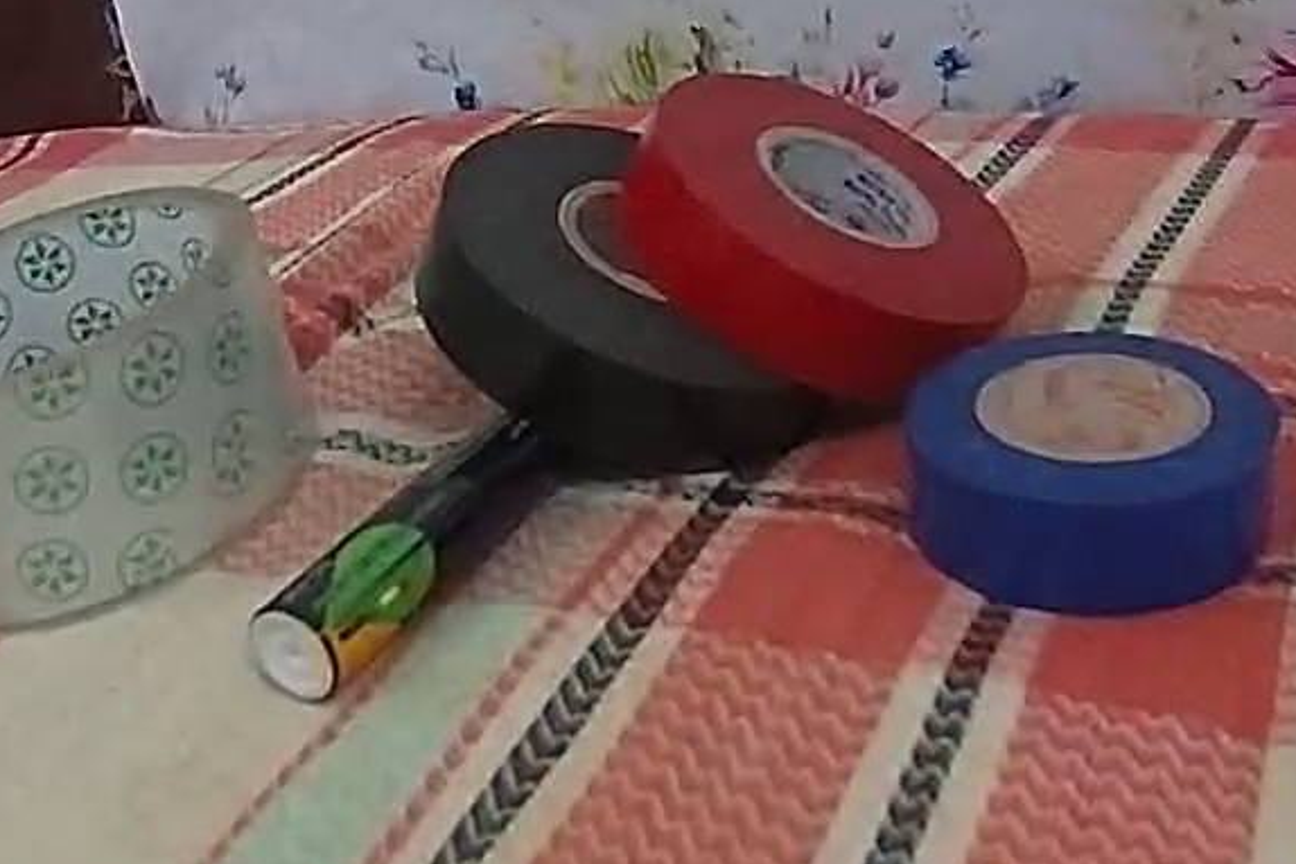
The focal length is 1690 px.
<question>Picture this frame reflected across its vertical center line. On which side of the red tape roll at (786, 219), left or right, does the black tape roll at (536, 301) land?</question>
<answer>right</answer>
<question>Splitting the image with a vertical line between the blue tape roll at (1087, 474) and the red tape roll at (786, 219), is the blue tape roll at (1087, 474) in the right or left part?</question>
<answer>right</answer>
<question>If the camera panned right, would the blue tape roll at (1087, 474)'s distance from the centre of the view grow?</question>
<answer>no</answer>
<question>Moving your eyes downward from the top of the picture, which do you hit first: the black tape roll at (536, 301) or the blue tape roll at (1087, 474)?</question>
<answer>the black tape roll</answer>
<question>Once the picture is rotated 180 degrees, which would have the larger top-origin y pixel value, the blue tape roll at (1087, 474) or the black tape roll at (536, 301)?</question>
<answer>the black tape roll</answer>
